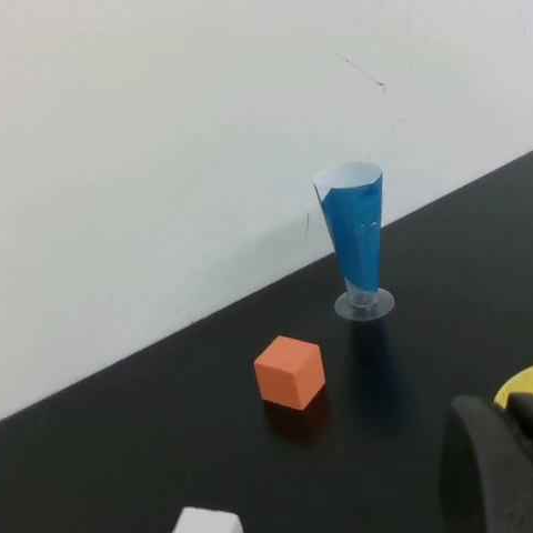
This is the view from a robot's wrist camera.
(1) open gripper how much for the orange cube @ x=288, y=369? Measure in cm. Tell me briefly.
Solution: I'd estimate 6.1 cm.
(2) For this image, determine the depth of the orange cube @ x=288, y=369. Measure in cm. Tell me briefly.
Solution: It's roughly 50.6 cm from the lens.
